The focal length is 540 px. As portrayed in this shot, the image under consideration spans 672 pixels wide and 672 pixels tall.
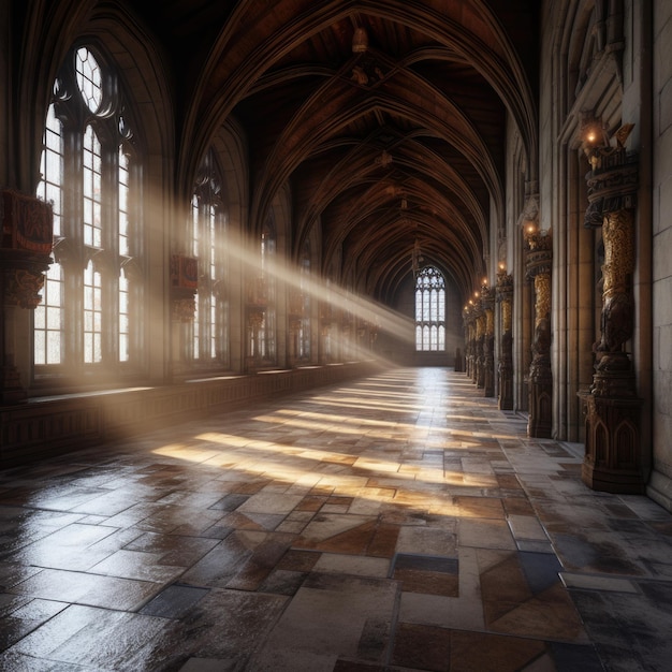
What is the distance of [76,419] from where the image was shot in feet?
25.2

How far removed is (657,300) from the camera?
4.97m

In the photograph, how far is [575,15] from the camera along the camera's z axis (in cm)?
767

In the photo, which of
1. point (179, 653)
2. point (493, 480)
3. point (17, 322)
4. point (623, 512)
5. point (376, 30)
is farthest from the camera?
point (376, 30)

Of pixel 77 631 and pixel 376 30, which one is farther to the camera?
pixel 376 30

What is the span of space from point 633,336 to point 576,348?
2598 millimetres

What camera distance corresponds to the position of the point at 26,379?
757 centimetres

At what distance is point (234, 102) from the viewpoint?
1201cm

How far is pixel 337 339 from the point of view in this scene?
2883 cm

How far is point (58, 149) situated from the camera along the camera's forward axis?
8.94 m

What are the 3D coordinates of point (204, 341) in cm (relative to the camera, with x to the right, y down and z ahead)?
(-346, 16, 1410)

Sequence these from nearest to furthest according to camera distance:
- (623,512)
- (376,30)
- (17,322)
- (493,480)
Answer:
(623,512)
(493,480)
(17,322)
(376,30)

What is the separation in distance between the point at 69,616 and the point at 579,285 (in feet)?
24.2

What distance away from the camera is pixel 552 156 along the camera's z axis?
8797 mm

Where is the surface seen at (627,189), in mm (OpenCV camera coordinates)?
(2814, -1415, 5180)

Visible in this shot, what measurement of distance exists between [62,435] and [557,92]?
915 centimetres

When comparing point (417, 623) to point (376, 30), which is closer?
point (417, 623)

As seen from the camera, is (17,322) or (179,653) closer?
(179,653)

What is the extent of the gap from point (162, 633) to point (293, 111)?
15.1 m

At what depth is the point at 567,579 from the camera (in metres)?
3.27

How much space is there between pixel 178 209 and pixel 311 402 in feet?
21.0

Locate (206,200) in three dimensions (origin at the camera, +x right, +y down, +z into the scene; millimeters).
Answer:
(-3435, -3606, 14242)

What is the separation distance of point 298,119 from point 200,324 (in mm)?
6647
